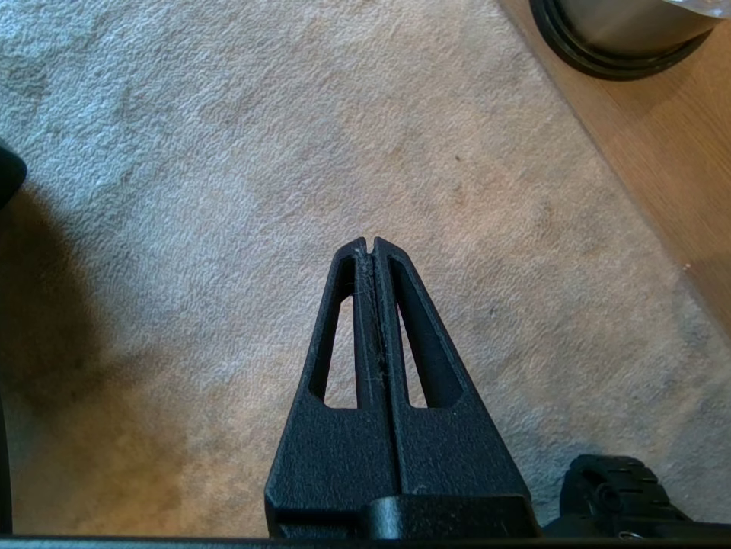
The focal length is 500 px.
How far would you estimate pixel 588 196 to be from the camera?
2.061ft

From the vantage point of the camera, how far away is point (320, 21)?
0.590 m

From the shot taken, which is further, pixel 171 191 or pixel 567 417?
pixel 567 417

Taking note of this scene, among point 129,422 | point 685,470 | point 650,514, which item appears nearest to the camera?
point 650,514

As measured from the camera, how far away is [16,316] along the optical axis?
576 millimetres

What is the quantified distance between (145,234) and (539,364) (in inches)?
20.17

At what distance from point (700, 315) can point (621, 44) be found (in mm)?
342

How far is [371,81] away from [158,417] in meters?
0.487

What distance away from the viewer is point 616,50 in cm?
59.6

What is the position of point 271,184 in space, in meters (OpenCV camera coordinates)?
(-0.115, -0.109, 0.594)

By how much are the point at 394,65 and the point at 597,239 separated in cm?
32.5

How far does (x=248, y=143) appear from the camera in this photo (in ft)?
1.934

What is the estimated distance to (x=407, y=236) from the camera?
61.2 centimetres

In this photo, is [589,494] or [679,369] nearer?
[589,494]

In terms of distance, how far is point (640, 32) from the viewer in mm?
550

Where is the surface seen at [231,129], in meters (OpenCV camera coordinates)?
(-0.162, -0.174, 0.587)

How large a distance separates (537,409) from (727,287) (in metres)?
0.281

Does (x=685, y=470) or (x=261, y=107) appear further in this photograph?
(x=685, y=470)

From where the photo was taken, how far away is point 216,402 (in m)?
0.602

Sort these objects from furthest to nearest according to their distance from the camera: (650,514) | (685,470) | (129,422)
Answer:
(685,470) > (129,422) > (650,514)

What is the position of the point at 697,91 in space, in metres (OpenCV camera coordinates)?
(0.401, -0.222, 0.635)

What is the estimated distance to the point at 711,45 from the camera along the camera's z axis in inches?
24.99

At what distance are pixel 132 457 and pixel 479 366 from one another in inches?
17.74
